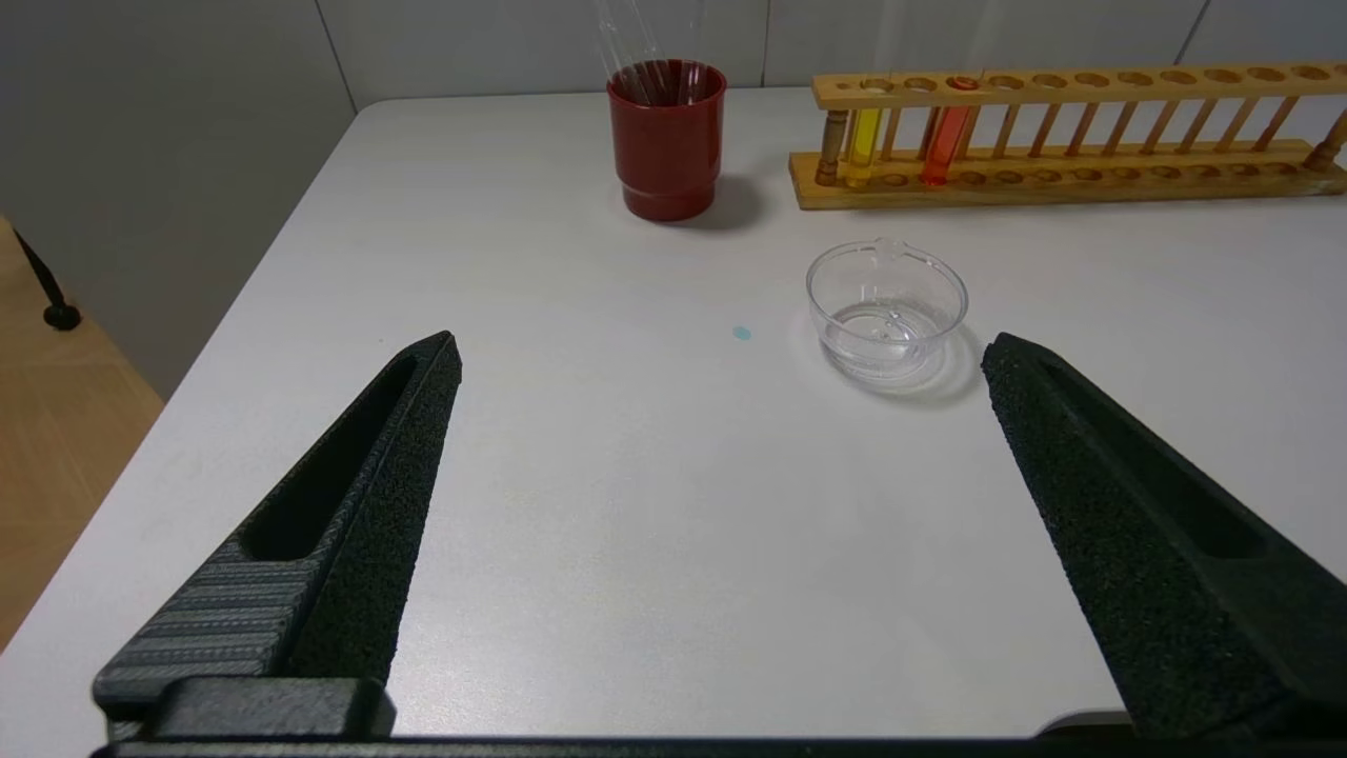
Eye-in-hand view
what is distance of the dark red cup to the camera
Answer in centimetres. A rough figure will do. 46 centimeters
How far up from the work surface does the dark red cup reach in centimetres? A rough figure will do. 8 centimeters
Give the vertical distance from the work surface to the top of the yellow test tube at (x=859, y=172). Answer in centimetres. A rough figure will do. 6 centimeters
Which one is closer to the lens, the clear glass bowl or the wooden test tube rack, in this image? The clear glass bowl
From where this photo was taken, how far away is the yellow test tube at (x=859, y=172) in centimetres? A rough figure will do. 51 centimeters
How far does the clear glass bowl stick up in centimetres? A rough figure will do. 3 centimeters
